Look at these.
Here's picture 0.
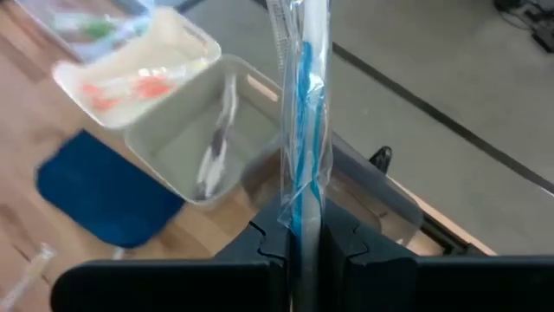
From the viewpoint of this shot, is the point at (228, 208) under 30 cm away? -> no
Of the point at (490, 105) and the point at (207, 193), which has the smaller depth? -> the point at (207, 193)
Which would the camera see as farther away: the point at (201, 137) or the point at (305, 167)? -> the point at (201, 137)
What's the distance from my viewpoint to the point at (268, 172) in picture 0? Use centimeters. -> 39.5 cm
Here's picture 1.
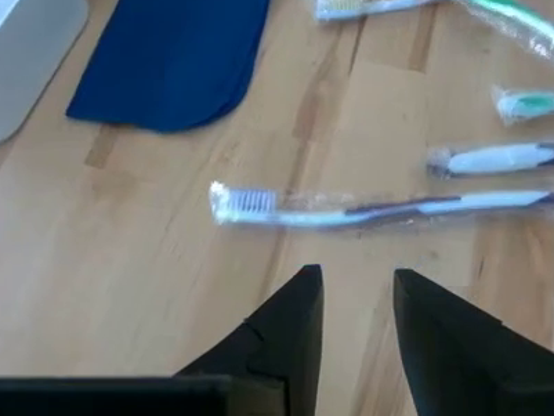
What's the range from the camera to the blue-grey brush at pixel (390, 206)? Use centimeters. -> 23.5 cm
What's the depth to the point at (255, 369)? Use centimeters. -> 6.1 cm
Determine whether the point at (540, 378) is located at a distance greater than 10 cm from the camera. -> no
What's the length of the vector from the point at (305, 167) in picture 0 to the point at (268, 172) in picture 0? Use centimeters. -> 32.4 cm
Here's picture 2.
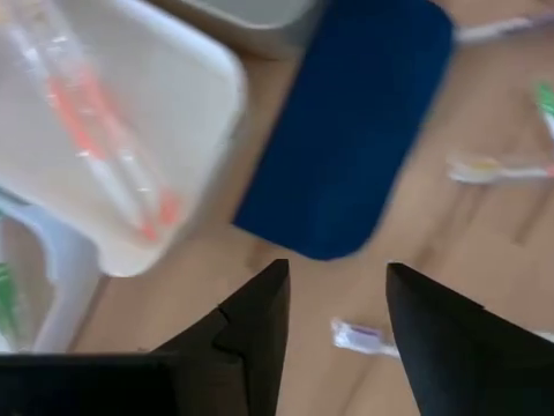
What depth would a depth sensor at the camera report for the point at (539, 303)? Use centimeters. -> 26.0 cm
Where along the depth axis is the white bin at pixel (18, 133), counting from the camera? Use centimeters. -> 27.7 cm
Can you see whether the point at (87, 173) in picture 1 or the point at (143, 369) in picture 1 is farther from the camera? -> the point at (87, 173) in picture 1
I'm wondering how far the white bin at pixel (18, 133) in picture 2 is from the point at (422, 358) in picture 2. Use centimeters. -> 30.4 cm
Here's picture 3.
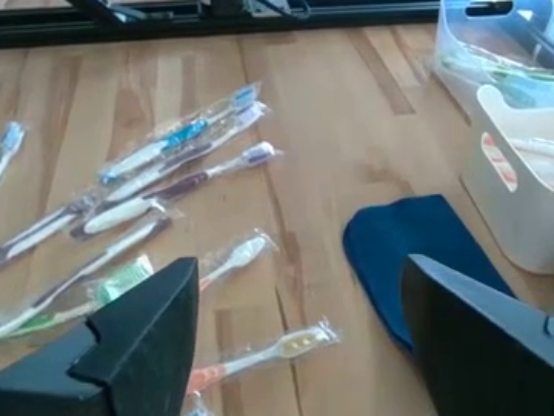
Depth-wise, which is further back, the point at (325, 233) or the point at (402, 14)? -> the point at (402, 14)
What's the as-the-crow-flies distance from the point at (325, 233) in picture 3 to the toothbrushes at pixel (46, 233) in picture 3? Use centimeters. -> 21.5 cm
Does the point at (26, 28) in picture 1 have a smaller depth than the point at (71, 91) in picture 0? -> yes
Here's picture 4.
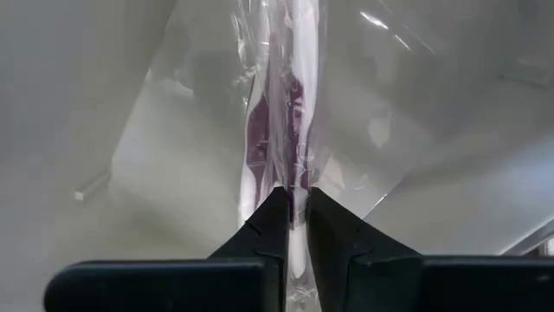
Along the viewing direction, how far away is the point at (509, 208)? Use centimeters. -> 8.0 cm
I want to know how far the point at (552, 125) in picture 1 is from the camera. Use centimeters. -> 24.3 cm
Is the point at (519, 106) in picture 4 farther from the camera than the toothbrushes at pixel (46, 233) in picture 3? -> no
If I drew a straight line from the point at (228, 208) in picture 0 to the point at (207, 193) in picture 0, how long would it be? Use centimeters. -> 3.5 cm
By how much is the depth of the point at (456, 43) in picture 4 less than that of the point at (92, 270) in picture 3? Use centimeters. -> 25.4 cm
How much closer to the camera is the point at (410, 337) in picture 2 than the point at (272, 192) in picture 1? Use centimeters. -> 15.8 cm
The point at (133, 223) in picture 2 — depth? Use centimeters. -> 24.1 cm
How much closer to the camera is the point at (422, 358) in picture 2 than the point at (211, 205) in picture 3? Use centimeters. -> 33.1 cm
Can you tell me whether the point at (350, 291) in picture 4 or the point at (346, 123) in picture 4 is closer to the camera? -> the point at (350, 291) in picture 4
